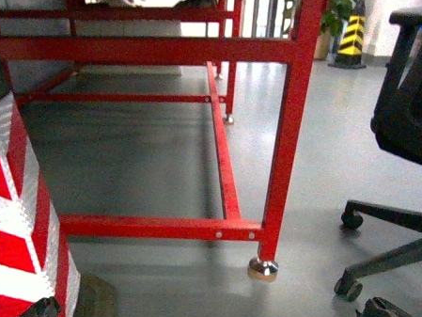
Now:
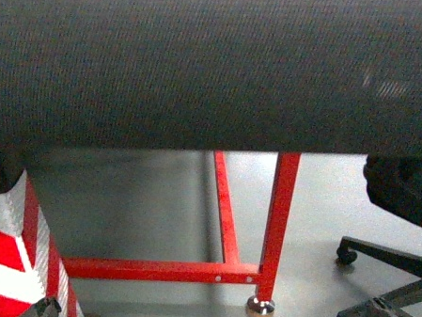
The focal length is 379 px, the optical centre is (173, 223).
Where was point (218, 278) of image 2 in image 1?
[219, 235]
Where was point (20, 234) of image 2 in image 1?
[5, 155]
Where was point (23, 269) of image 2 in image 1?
[8, 196]
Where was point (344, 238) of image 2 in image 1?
[349, 201]
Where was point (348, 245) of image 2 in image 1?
[353, 208]
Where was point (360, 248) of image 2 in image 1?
[366, 211]
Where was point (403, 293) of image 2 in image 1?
[412, 249]
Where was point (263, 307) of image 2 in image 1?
[266, 267]
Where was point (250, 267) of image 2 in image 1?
[252, 223]
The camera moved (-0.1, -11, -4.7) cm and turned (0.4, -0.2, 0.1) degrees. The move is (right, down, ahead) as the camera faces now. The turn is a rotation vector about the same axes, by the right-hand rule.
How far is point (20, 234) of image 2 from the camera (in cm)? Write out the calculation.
Same point in image 1: (5, 155)
Lens distortion: small
Corrected for the turn = (5, 155) rotated by (-0.4, 0.2, -0.1) degrees = (7, 158)
Parallax in y = 158 - 234 = -76 px
Pixels from centre = 158 - 223 = -65 px
Depth = (focal length × move down - pixels from centre × move ahead) / parallax = (379 × (-11) - (-65) × (-4.7)) / (-76) = (-4169 - 305.5) / (-76) = -4474.5 / (-76) = 58.9 cm
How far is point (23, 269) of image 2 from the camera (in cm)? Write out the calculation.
Same point in image 1: (8, 196)
Lens distortion: small
Corrected for the turn = (8, 196) rotated by (-0.4, 0.2, -0.1) degrees = (10, 199)
Parallax in y = 199 - 269 = -70 px
Pixels from centre = 199 - 223 = -24 px
Depth = (focal length × move down - pixels from centre × move ahead) / parallax = (379 × (-11) - (-24) × (-4.7)) / (-70) = (-4169 - 112.8) / (-70) = -4281.8 / (-70) = 61.2 cm
